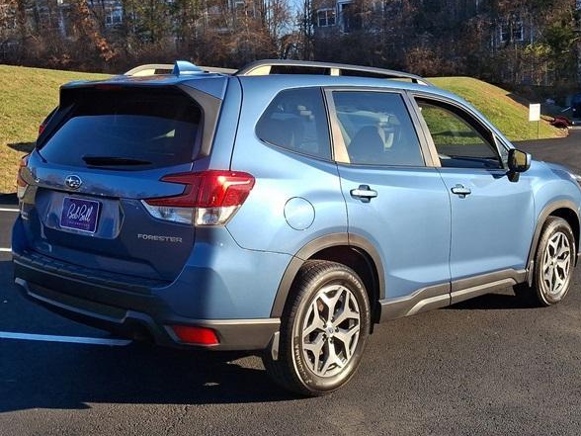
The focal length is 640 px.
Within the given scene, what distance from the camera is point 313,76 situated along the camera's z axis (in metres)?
3.99

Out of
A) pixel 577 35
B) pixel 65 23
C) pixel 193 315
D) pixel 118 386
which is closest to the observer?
pixel 193 315

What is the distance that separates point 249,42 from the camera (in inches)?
2024

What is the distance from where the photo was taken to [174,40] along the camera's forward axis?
5500cm

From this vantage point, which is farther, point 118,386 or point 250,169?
point 118,386

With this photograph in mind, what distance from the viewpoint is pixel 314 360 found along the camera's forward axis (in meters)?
3.71

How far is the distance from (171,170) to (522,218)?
115 inches

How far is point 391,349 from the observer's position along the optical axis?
181 inches

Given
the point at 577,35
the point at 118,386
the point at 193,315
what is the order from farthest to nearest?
the point at 577,35, the point at 118,386, the point at 193,315

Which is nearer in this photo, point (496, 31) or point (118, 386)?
point (118, 386)

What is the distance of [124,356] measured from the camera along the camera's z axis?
4458mm

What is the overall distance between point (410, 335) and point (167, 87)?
8.66 ft

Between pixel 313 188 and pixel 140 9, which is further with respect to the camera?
pixel 140 9

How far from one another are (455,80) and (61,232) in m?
33.2

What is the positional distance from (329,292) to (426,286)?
87cm

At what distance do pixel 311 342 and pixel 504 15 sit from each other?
4881cm

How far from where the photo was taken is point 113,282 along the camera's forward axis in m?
3.39

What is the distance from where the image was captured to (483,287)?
4.72 metres

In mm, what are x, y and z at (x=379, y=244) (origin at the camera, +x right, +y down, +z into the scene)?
(544, 162, 3907)

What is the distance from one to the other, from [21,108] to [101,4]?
42.1 m

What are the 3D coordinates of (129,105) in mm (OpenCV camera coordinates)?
(-925, -649, 3720)

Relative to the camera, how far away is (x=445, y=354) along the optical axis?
4482 millimetres

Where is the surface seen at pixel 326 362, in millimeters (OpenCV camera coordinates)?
(212, 847, 3776)
